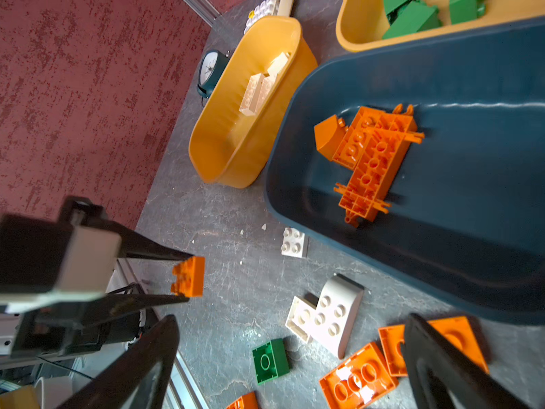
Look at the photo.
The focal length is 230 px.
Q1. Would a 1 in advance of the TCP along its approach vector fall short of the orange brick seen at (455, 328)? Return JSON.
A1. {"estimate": true}

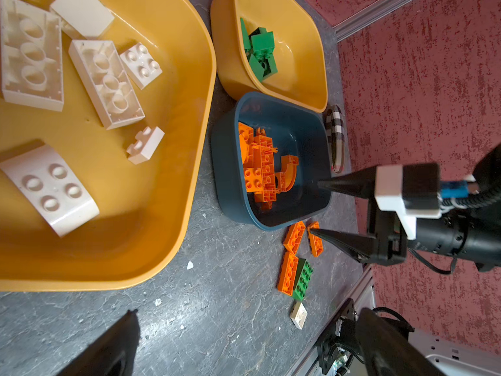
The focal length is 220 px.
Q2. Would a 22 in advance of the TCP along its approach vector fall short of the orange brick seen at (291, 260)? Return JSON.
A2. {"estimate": false}

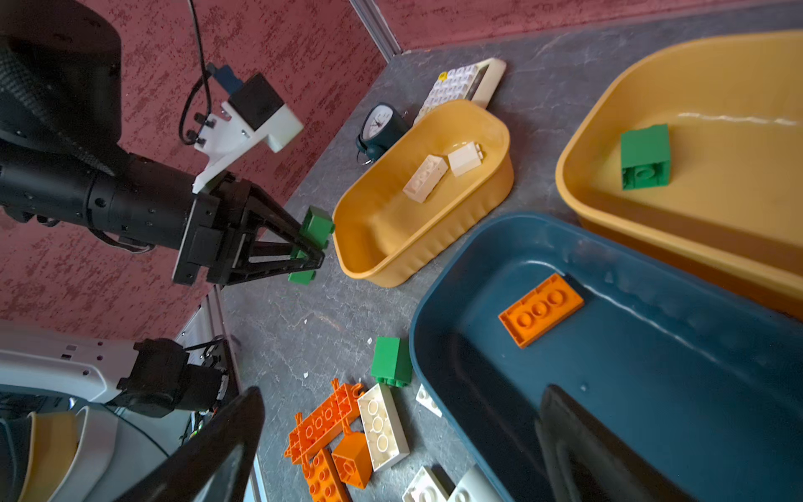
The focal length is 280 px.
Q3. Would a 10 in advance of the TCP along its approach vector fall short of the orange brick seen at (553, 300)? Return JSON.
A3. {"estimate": false}

